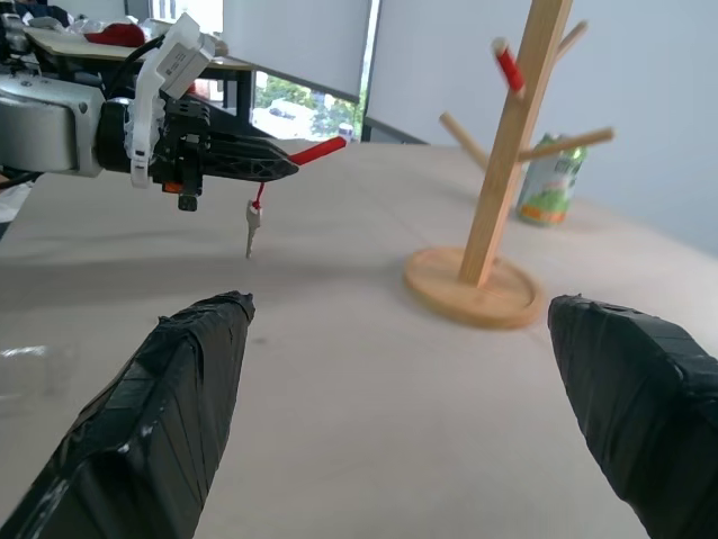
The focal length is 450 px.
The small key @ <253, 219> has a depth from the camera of 38 cm.
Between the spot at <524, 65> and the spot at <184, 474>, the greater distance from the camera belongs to the spot at <524, 65>.
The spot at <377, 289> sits 37 cm from the camera.
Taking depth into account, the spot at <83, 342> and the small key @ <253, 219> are 16 cm apart.
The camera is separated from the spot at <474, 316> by 33 cm.
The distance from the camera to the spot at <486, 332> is 33 cm.
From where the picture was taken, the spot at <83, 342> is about 27 cm away.
